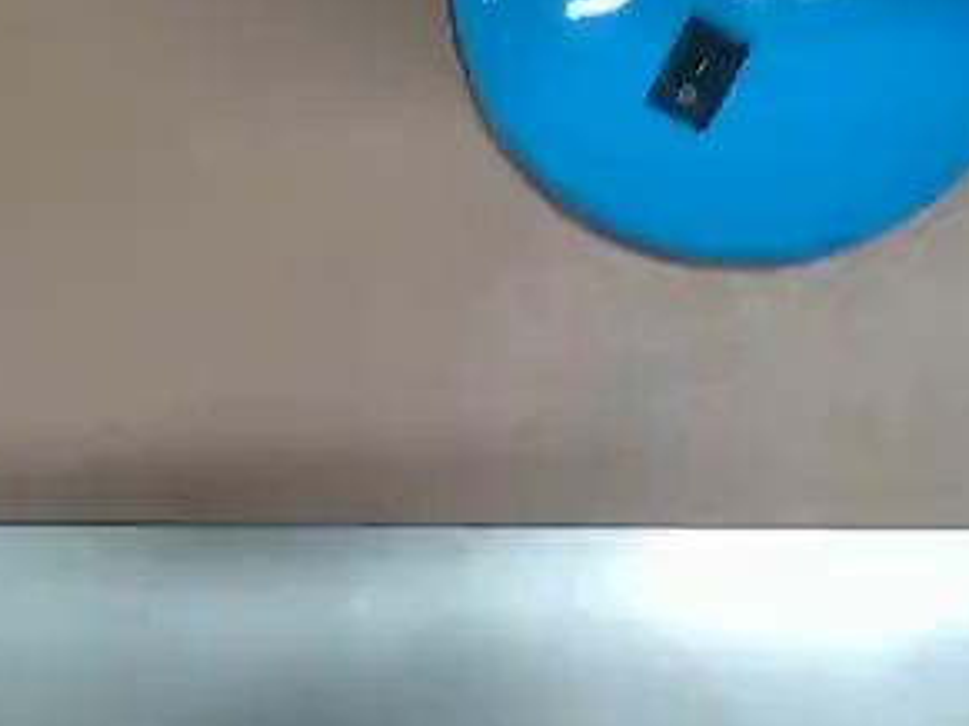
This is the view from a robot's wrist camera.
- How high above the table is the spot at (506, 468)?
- Measured up from the table, the spot at (506, 468) is at 0.0 cm.
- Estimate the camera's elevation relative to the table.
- The lens's height over the table is 31.6 cm.
